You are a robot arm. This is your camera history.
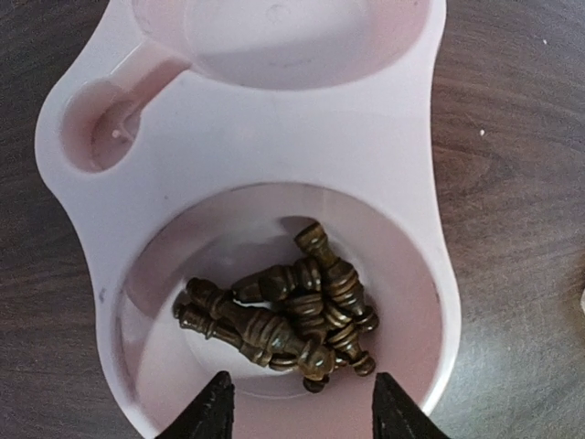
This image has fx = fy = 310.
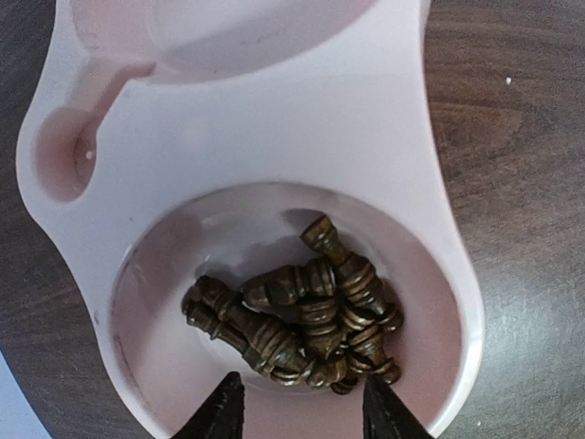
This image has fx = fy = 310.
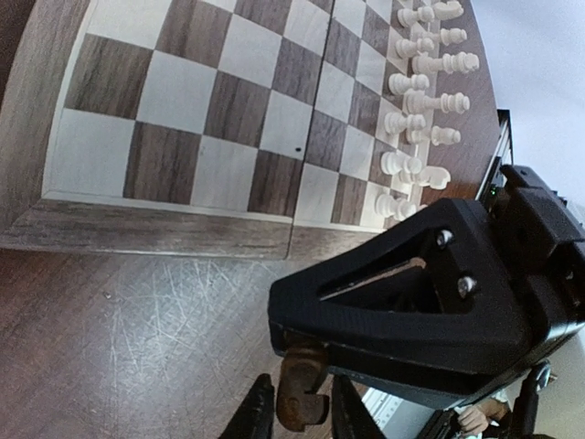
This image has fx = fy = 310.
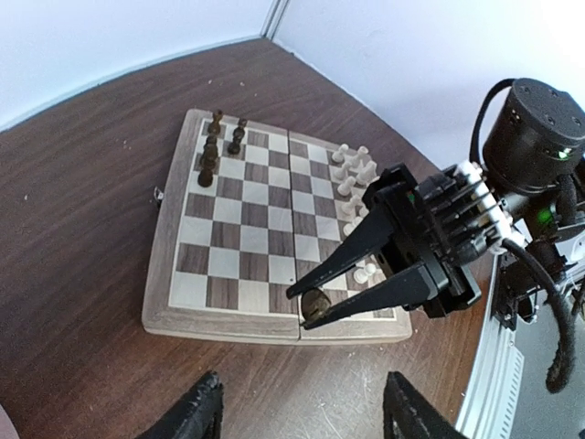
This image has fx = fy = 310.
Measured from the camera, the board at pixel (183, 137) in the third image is 118mm away.
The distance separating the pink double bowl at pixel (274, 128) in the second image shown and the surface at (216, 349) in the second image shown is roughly 109mm.
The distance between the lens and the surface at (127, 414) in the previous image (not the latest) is 143mm.
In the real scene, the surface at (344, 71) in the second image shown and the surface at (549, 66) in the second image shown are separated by 133mm, point to point.
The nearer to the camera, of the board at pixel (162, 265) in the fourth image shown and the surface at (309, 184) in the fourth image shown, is the board at pixel (162, 265) in the fourth image shown.
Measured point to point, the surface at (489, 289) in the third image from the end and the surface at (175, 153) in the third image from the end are 148mm apart.
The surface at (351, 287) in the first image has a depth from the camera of 129mm.
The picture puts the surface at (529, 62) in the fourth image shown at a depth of 424mm.
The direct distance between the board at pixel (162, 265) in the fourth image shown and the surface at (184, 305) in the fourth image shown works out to 42mm.
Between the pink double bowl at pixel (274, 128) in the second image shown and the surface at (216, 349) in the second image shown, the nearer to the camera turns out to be the pink double bowl at pixel (274, 128) in the second image shown.
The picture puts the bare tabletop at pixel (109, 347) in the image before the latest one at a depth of 133mm.
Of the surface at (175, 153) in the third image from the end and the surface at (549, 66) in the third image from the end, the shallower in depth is the surface at (175, 153) in the third image from the end.
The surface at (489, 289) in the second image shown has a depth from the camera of 132mm.
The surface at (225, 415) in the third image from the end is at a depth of 71mm.
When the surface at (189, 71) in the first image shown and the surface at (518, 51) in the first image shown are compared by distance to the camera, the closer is the surface at (189, 71) in the first image shown.
